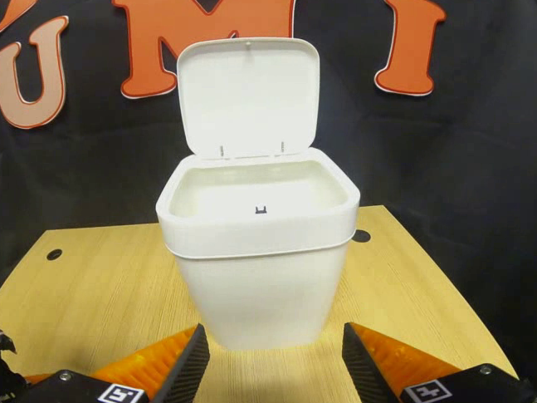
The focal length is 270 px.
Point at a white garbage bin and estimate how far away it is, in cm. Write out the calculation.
Pixel: (259, 275)
Edge pixels: (162, 193), (358, 193)
Apparent size = 358 − 162 = 196 px
Real size ≈ 19.8 cm
Depth = focal length × real size ÷ apparent size = 270 × 19.8 ÷ 196 = 27.3 cm
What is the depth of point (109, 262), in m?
0.55
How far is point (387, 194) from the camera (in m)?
0.69
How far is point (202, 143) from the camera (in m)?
0.36
